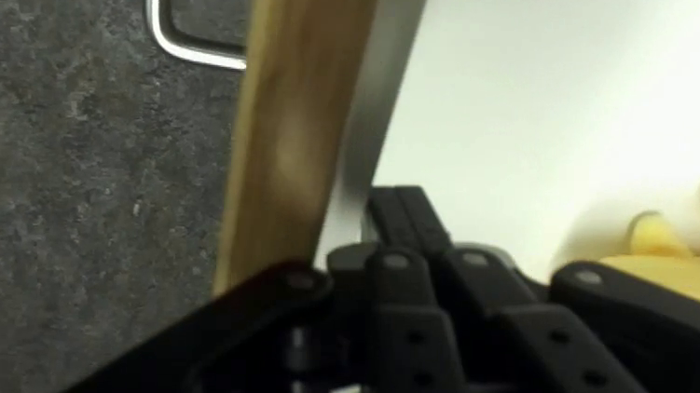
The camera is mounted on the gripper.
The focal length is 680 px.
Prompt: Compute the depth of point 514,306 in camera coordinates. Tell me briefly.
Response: 4.4 in from the camera.

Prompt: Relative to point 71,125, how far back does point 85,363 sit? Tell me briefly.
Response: It's 16.0 in farther away.

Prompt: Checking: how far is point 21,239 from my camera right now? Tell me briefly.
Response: Around 50.7 in.

